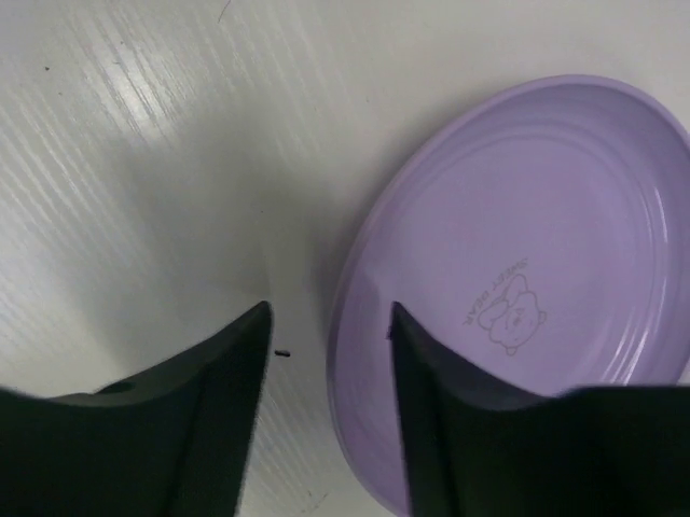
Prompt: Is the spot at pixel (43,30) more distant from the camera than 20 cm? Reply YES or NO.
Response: NO

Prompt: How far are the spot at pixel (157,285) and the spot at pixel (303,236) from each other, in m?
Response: 0.053 m

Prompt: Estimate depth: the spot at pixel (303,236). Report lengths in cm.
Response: 15.7 cm

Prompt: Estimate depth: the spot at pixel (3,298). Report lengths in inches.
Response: 5.1 in

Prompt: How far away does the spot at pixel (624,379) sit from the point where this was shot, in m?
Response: 0.215 m

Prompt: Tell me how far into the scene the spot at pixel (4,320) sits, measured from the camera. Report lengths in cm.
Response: 13.1 cm

